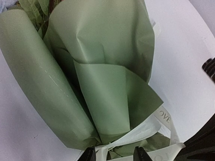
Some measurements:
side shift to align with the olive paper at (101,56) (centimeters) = left: 1.4
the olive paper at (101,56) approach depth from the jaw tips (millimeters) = 47
